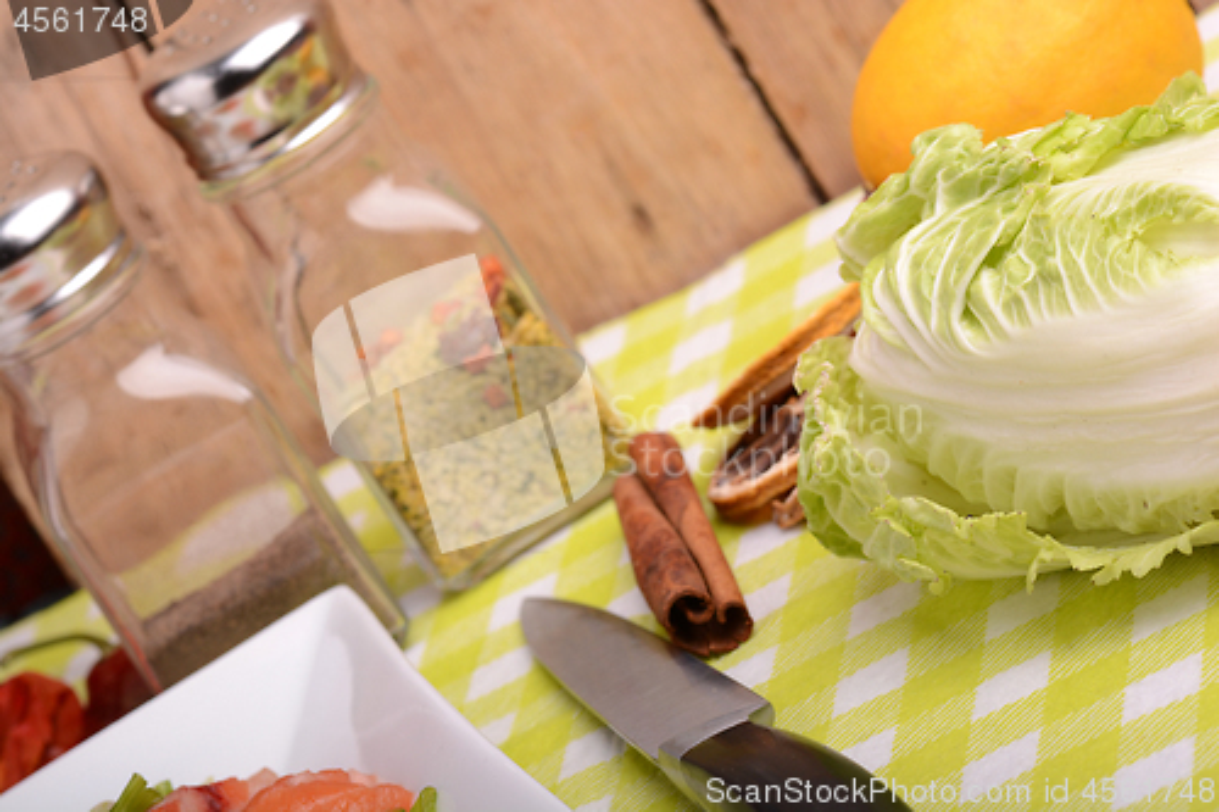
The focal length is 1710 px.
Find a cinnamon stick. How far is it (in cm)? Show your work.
Pixel: (678, 552)
Edge pixels: (637, 437), (717, 652)
Size in pixels = √((717 - 637)² + (652 - 437)²) = 229 px
Actual size ≈ 4.9 cm
Distance = focal length · actual size / size in pixels = 1710 · 4.9 / 229 = 36.6 cm
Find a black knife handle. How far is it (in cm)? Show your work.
Pixel: (778, 774)
Edge pixels: (681, 759), (908, 808)
Size in pixels = √((908 - 681)² + (808 - 759)²) = 232 px
Actual size ≈ 3.8 cm
Distance = focal length · actual size / size in pixels = 1710 · 3.8 / 232 = 28.0 cm
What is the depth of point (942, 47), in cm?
36.5
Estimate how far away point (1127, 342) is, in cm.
27.8
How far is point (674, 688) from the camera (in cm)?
31.8
